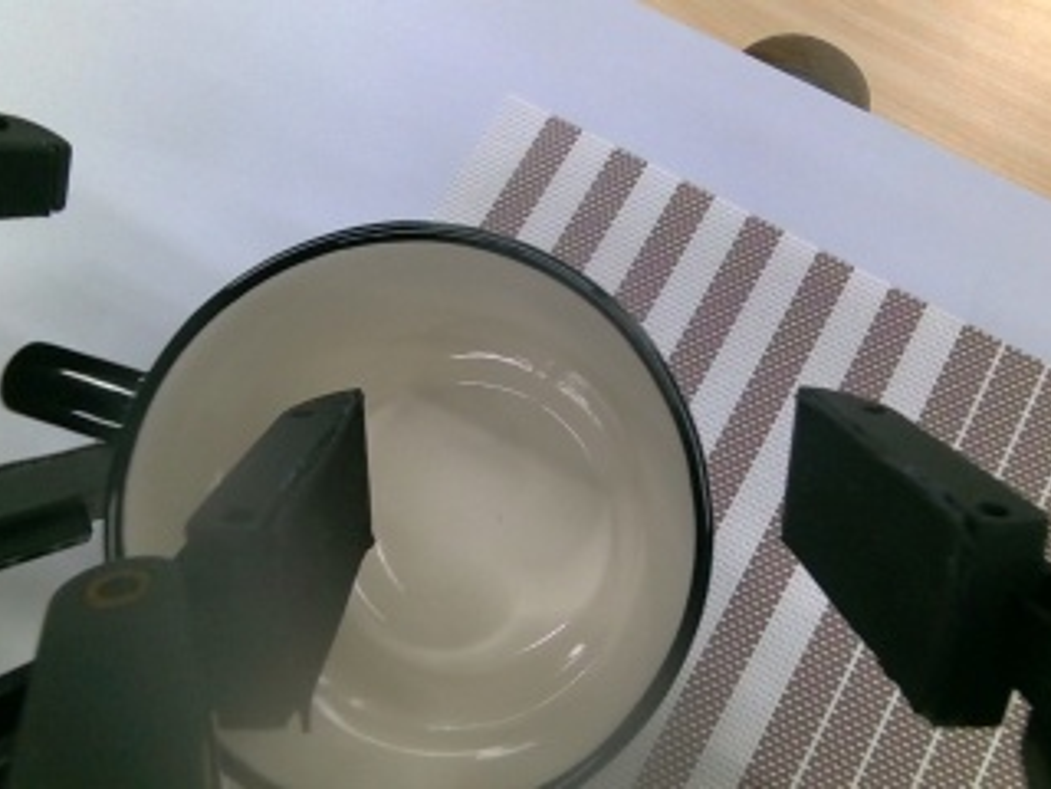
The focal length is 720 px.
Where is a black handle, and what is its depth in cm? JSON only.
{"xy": [73, 389], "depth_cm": 12.5}
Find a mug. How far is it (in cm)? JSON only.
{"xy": [596, 514], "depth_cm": 19.2}
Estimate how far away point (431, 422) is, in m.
0.200
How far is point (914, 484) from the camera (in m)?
0.076
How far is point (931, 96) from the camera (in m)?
0.243
